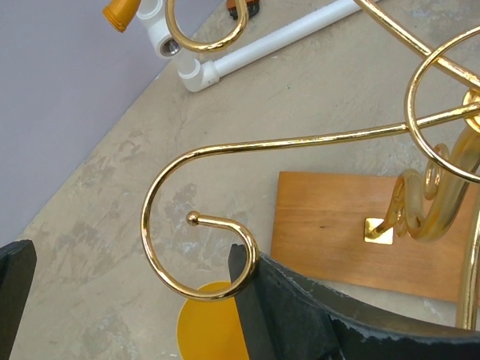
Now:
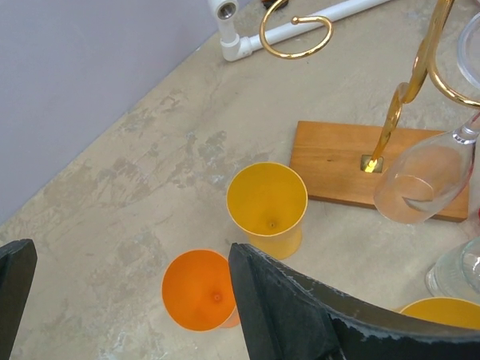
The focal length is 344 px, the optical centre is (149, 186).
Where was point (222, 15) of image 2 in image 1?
[167, 51]
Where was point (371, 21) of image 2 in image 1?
[365, 26]
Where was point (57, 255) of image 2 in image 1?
[19, 342]
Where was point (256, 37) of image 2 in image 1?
[222, 61]
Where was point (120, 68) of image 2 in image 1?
[61, 119]
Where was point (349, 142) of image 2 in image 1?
[346, 200]
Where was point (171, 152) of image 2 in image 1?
[134, 212]
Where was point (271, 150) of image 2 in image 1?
[250, 208]
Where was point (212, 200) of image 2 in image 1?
[184, 275]
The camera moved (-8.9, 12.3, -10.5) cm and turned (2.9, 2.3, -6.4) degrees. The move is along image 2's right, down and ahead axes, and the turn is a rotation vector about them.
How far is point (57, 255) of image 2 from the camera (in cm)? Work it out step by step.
In image 1: (19, 342)
Lens distortion: small
Corrected for the turn = (19, 342) rotated by (-2.9, -2.3, 6.4) degrees = (-19, 349)
Disparity in y = 349 - 255 = 94 px
Pixels from centre = 349 - 186 = 163 px
Depth = (focal length * move down - pixels from centre * move ahead) / disparity = (344 * 12.3 - 163 * (-10.5)) / 94 = (4231.2 - (-1711.5)) / 94 = 5942.7 / 94 = 63.2 cm
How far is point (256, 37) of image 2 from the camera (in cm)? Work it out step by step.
In image 1: (222, 61)
Lens distortion: small
Corrected for the turn = (222, 61) rotated by (-2.9, -2.3, 6.4) degrees = (219, 89)
Disparity in y = 89 - 37 = 52 px
Pixels from centre = 89 - 186 = -97 px
Depth = (focal length * move down - pixels from centre * move ahead) / disparity = (344 * 12.3 - (-97) * (-10.5)) / 52 = (4231.2 - 1018.5) / 52 = 3212.7 / 52 = 61.8 cm
